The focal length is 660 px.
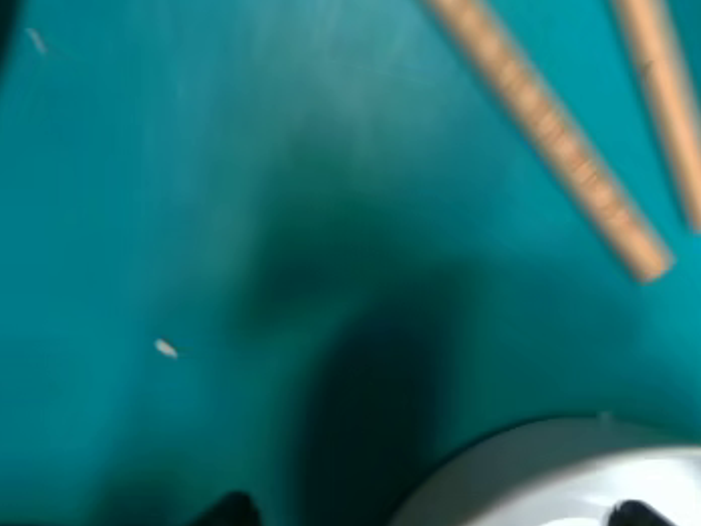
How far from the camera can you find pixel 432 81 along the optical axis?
141 millimetres

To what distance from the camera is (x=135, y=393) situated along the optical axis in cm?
15.0

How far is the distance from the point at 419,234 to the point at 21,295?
86 mm

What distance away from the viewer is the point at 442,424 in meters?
0.149

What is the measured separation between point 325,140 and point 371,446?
70 millimetres

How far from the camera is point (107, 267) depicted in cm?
14.7

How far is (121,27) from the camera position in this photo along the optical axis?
0.464ft

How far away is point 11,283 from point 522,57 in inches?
4.66

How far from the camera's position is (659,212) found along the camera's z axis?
0.468ft

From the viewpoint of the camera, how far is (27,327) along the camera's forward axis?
0.487ft

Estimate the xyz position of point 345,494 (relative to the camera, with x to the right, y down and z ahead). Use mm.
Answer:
(-1, 54, 151)

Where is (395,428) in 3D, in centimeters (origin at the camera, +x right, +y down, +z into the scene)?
(1.1, 3.8, 15.0)

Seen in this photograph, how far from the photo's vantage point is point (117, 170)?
0.144 meters

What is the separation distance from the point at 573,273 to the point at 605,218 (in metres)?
0.014

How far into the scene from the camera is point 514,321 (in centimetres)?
14.6

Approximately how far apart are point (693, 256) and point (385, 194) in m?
0.073

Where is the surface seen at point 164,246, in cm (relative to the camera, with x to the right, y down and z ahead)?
(-3.9, -0.3, 14.6)

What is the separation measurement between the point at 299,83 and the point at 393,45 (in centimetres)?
2.1
